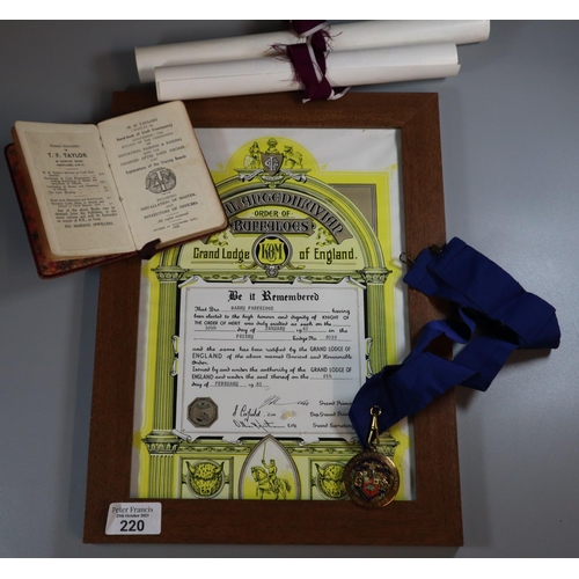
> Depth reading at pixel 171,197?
about 100.3cm
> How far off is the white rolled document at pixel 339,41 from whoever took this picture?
about 104.3cm
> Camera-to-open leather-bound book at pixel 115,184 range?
about 100.7cm
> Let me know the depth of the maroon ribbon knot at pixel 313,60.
about 102.8cm
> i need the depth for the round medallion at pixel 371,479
about 94.2cm
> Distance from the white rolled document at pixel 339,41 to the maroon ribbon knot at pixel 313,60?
about 3.8cm
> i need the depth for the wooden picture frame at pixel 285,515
about 94.3cm
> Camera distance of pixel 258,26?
about 108.3cm
